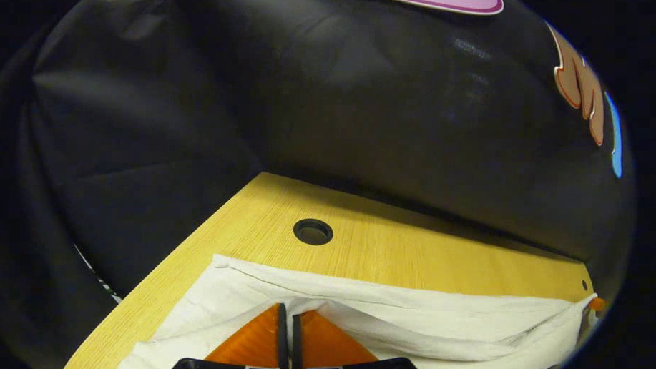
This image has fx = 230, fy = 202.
delta depth the surface at 307,206 vs the surface at 277,287? A rough figure will do. Reply in plain English.
=> The surface at 307,206 is farther by 6 inches.
Please compute the straight-line distance between the surface at 355,215 and the surface at 245,241. A rough figure will do. Reply in plain English.
=> About 7 inches, straight-line.
Could you work out the distance between the surface at 307,206 and the trousers located at 409,324? A rough figure will do. Reply in plain English.
=> I'd say 9 inches.
At what distance from the camera does the trousers located at 409,324 appear? A rough figure will do. Reply in plain English.
=> Depth: 7 inches.
